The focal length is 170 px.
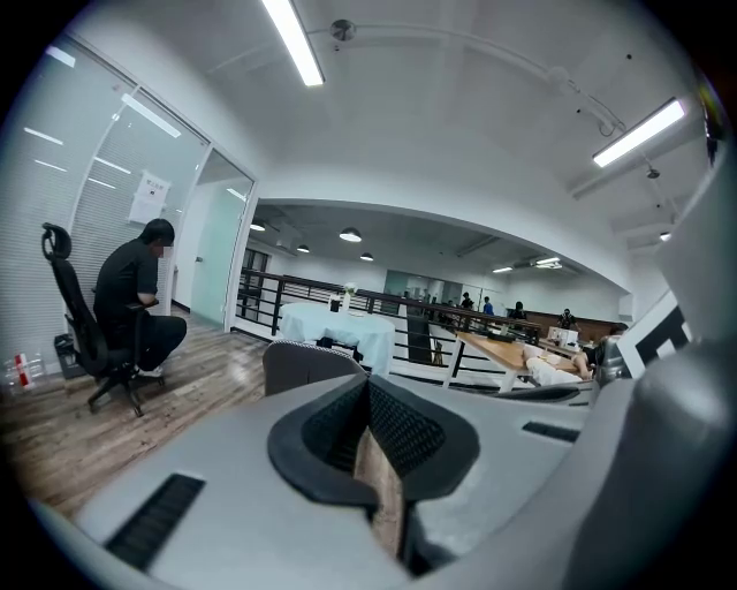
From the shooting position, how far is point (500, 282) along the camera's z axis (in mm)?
4685

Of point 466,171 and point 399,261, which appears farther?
point 399,261

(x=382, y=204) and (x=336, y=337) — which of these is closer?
(x=336, y=337)

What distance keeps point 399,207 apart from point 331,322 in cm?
173.6

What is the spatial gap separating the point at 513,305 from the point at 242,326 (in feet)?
23.075

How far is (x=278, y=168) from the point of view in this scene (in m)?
2.275

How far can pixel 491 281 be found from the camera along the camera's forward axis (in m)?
4.712

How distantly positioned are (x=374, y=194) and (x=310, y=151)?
1352mm

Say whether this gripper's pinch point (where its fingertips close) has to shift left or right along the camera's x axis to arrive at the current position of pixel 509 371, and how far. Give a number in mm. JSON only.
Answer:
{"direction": "right", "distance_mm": 904}

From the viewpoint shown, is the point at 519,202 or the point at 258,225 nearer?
the point at 519,202

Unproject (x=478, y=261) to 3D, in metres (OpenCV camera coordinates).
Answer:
(3.381, -0.964, 4.716)

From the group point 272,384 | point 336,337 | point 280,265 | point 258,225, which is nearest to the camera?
point 272,384

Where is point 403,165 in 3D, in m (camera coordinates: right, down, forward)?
(0.511, -1.779, 2.085)

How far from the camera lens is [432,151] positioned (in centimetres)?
203.2

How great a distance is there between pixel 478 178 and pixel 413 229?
2.805 metres

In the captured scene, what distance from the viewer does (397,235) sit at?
15.820ft

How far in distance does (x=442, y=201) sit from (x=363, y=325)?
1933mm

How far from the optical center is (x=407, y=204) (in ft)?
6.848

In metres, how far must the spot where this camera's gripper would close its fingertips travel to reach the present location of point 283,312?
1.321

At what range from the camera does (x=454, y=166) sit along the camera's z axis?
6.596ft

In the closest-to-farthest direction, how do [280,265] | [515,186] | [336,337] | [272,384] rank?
[272,384] < [336,337] < [515,186] < [280,265]

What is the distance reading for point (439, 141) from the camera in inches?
79.01

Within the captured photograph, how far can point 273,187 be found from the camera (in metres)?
2.270

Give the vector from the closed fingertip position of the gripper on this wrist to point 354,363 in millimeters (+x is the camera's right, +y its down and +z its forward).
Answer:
(-50, 179, 435)

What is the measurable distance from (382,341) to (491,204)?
7.830 feet

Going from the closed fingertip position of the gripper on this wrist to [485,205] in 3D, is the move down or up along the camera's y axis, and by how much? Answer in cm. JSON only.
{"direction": "up", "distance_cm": 125.6}

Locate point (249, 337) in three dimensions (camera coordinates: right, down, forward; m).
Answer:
(-1.751, 0.662, 2.266)
